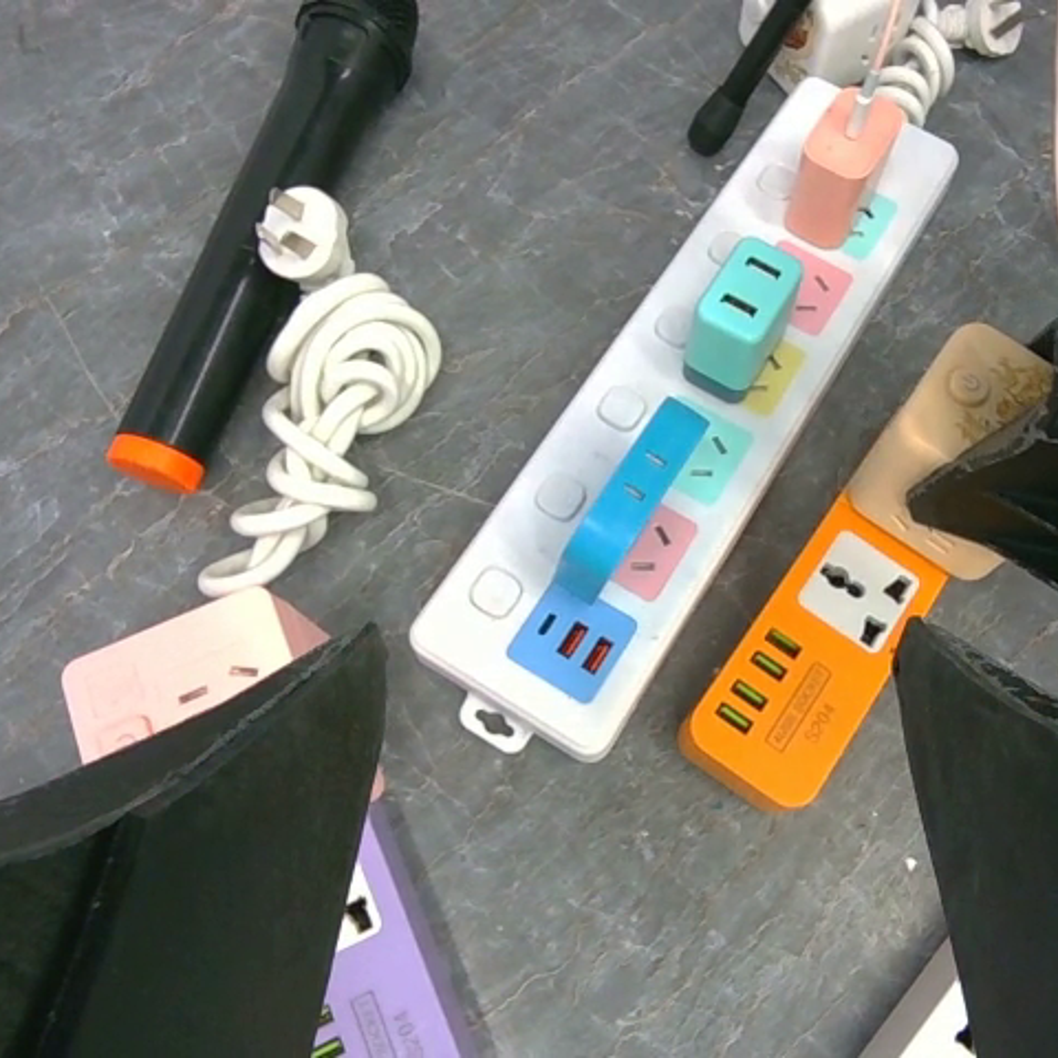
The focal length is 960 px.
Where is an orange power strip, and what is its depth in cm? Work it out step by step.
Position in the image: (781, 710)
Edge pixels: (819, 528), (931, 606)
Apparent size = √((931 − 819)² + (606 − 528)²) = 136 px
True size ≈ 4.8 cm
Depth = focal length × true size ÷ apparent size = 960 × 4.8 ÷ 136 = 33.9 cm
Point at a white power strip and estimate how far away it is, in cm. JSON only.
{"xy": [481, 616], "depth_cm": 32.7}
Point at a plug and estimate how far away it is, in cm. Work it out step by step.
Position in the image: (300, 232)
Edge pixels: (297, 188), (309, 287)
Apparent size = √((309 − 297)² + (287 − 188)²) = 100 px
True size ≈ 3.6 cm
Depth = focal length × true size ÷ apparent size = 960 × 3.6 ÷ 100 = 34.6 cm
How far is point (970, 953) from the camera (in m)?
0.116
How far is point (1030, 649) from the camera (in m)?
0.368
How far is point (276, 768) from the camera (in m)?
0.104
